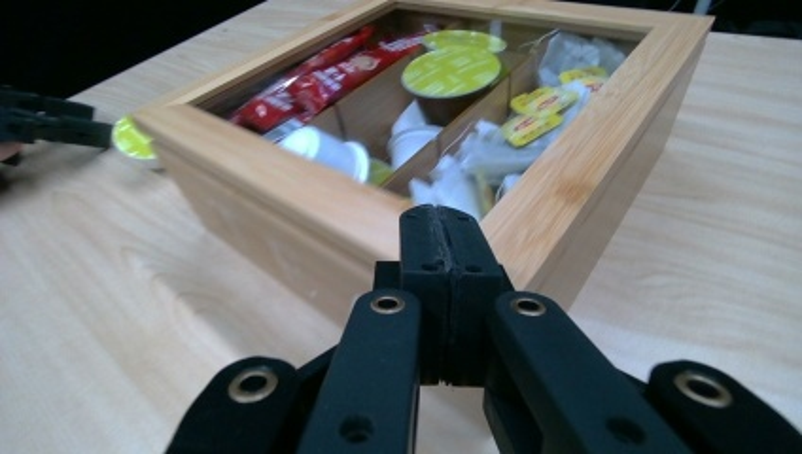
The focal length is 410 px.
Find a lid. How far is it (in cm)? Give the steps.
Location: (453, 70)
Edge pixels: (403, 72), (500, 72)
Size in pixels = 500 − 403 = 97 px
Physical size ≈ 5.0 cm
Depth = focal length × physical size / size in pixels = 410 × 5.0 / 97 = 21.1 cm
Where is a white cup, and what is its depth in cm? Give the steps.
Location: (313, 144)
Edge pixels: (291, 132), (367, 166)
Size in pixels = √((367 − 291)² + (166 − 132)²) = 83 px
Physical size ≈ 4.0 cm
Depth = focal length × physical size / size in pixels = 410 × 4.0 / 83 = 19.8 cm
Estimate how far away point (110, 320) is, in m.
0.246
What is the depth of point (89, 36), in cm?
84.5
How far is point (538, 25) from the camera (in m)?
0.269
